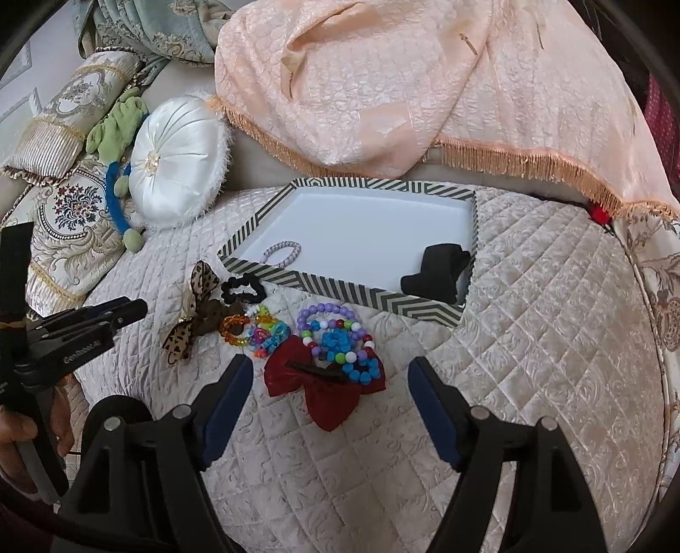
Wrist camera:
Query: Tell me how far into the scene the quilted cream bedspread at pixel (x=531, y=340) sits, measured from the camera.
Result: 7.9 in.
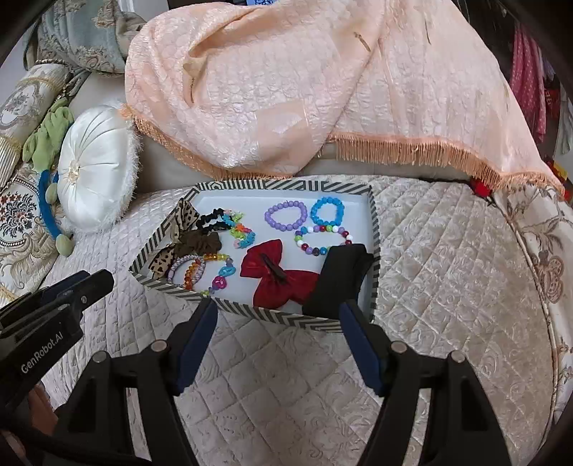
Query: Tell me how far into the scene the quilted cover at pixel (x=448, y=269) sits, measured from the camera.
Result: 8.9 in.
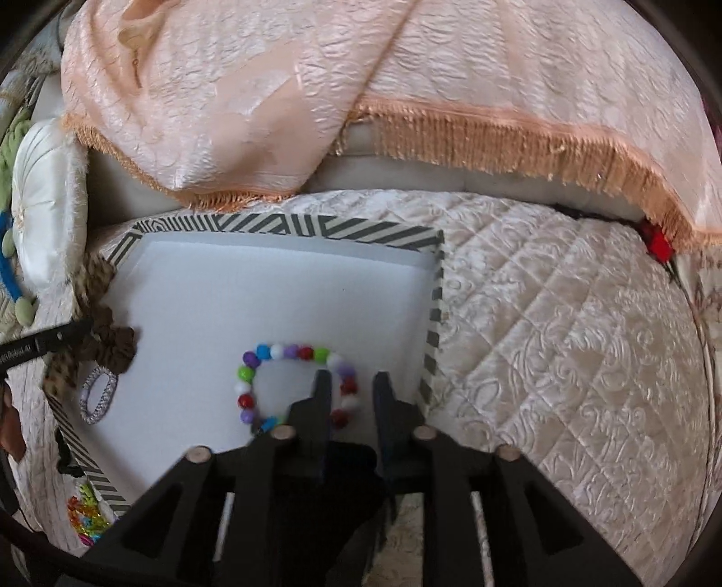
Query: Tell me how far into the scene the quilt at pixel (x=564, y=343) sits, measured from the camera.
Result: 5.4 in.
